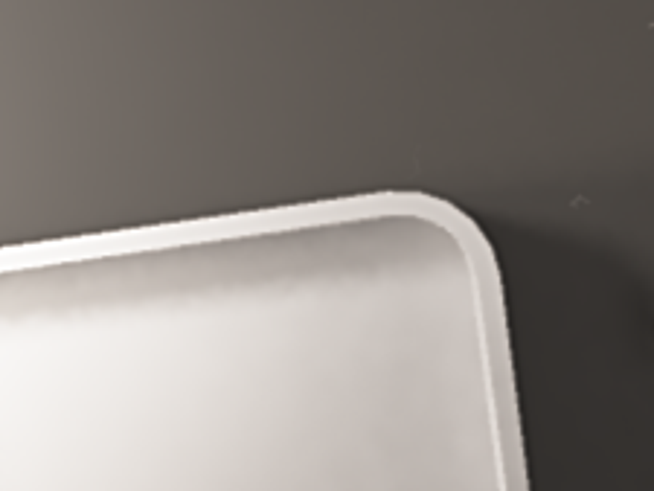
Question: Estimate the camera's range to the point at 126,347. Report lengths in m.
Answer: It's 0.296 m away.

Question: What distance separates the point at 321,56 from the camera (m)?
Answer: 0.296 m, roughly.

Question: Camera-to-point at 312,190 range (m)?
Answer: Somewhere near 0.296 m.

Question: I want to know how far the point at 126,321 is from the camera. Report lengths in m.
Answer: Depth: 0.296 m.

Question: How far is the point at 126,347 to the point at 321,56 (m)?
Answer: 0.070 m

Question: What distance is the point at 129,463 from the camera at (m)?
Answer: Estimated at 0.296 m.

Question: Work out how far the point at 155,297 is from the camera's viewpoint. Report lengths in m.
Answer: Maybe 0.296 m.

